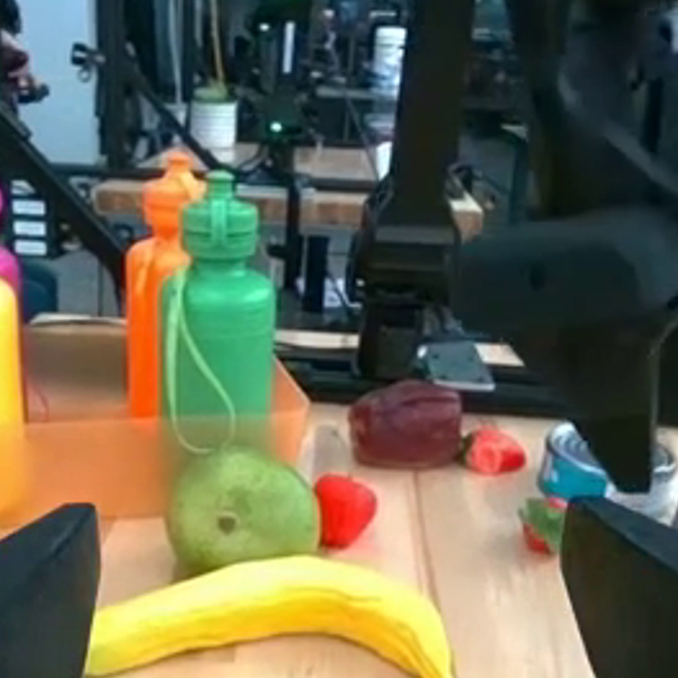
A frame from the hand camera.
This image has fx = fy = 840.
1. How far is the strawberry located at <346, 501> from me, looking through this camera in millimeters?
About 488 millimeters.
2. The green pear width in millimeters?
About 77 millimeters.
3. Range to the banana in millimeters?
About 397 millimeters.
